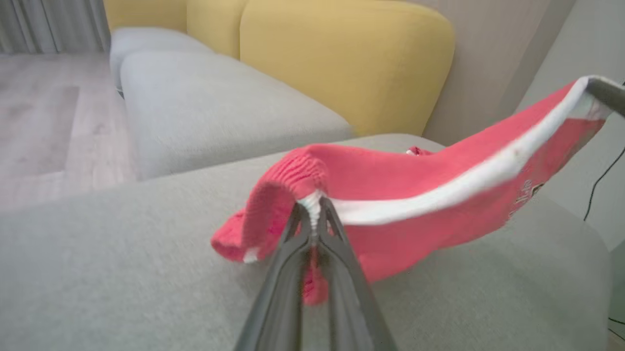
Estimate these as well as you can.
Q1. How far off is pixel (514, 52) from whoever took this picture (inches)? Just the number.
A1. 27.0

Q2. How far off is pixel (196, 34) from whoever took this picture (inches)? Just the number.
A2. 76.6

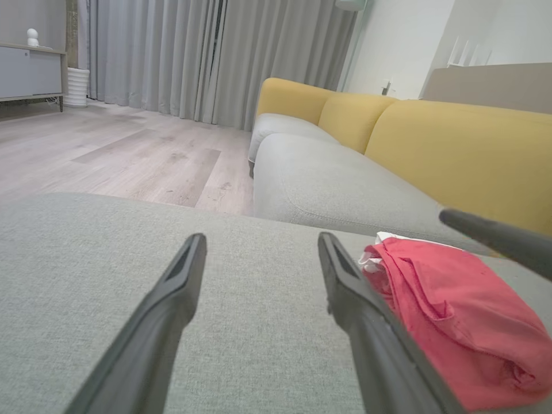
Q3. How far off is pixel (359, 41) from whoever took this picture (inches)? Just the number.
A3. 120.0

Q4. How far off is pixel (161, 225) from whoever took this picture (inches)? Just the number.
A4. 13.6

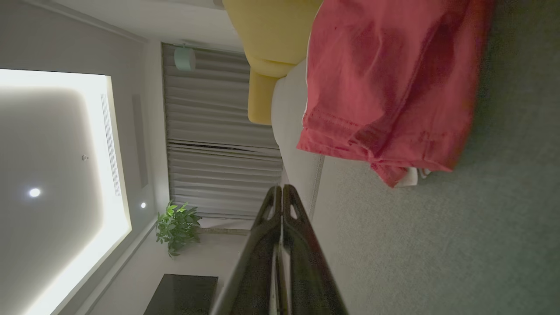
Q5. How far off is pixel (428, 233) from whoever took this picture (inches)? Just the number.
A5. 5.9

Q6. How far off is pixel (201, 27) from whoever took this picture (inches)? Just the number.
A6. 78.9

